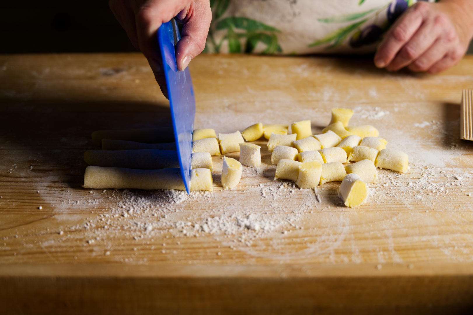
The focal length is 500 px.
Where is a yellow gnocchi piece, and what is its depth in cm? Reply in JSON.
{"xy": [353, 190], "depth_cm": 42.1}
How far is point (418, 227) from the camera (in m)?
0.406
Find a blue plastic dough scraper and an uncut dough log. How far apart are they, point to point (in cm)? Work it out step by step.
Blue plastic dough scraper: pixel (179, 98), depth ≈ 43.2 cm
Uncut dough log: pixel (144, 178), depth ≈ 44.1 cm
Difference in the image plane ≈ 7.7 cm
Depth difference = 44.1 - 43.2 = 0.9 cm
Distance = √(difference in the image plane² + depth difference²) = √(7.7² + 0.9²) = 7.8 cm
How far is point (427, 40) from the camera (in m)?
0.622
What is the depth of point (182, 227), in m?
0.407
